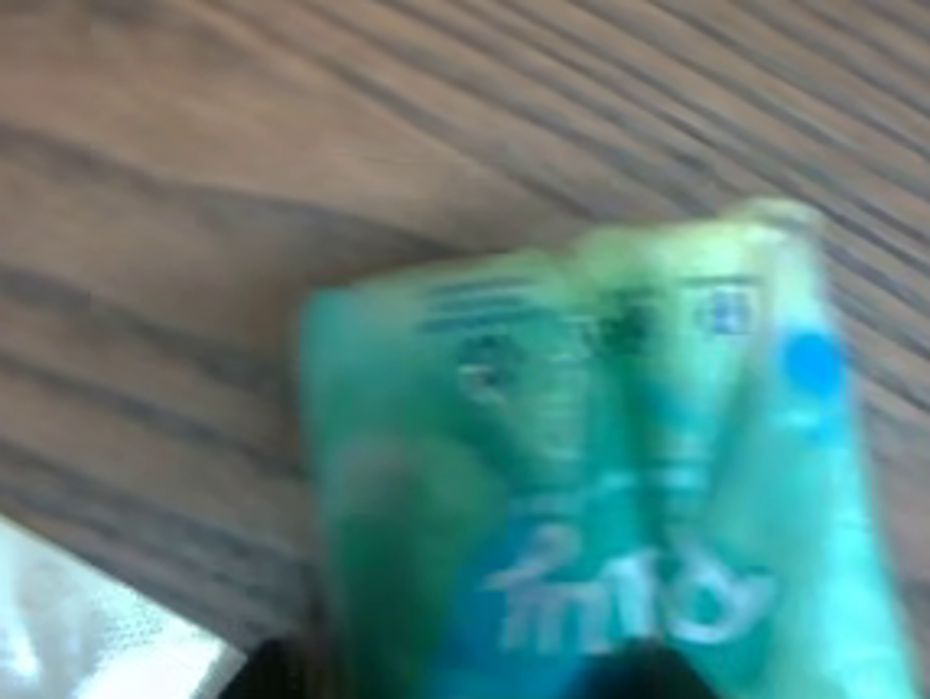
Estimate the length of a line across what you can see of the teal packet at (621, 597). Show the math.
Actual span ≈ 4.5 cm
Edges: (341, 651), (878, 548)
Span in the image = √((878 − 341)² + (651 − 548)²) = 547 px
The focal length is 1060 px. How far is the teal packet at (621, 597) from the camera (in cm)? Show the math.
Distance = focal length × actual span / span in the image = 1060 × 4.5 / 547 = 8.7 cm
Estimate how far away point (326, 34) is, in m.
0.122
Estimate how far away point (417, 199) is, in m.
0.119
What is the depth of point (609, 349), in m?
0.085
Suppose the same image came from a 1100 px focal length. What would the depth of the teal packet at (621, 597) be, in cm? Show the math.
Distance = focal length × actual span / span in the image = 1100 × 4.5 / 547 = 9.0 cm
